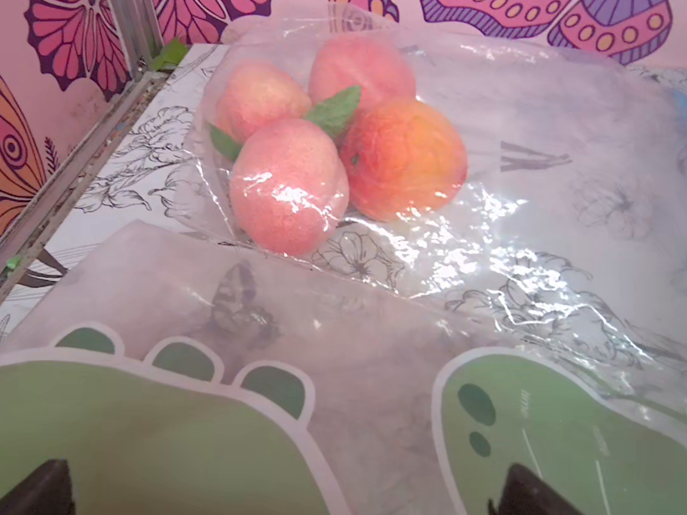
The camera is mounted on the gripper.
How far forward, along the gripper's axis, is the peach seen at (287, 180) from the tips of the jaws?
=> 14.7 centimetres ahead.
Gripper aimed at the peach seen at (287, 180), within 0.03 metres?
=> yes
